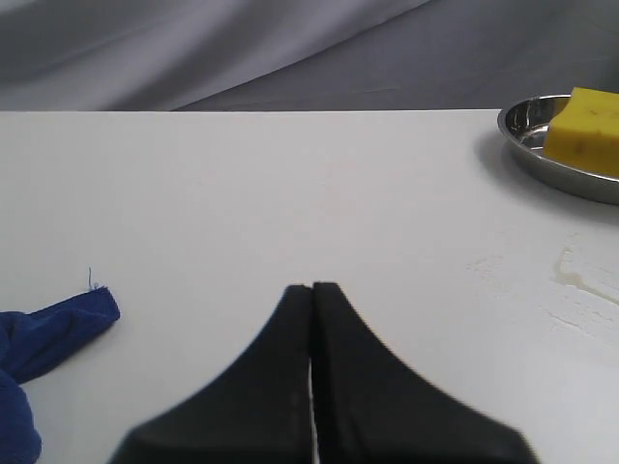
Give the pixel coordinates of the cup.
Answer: This photo doesn't show any cup.
Depth of the point at (44, 217) from the viewer (centimeters)?
Answer: ~46.9 cm
Locate the blue cloth and estimate the distance from the camera (centimeters).
Answer: (48, 333), 31.5 cm
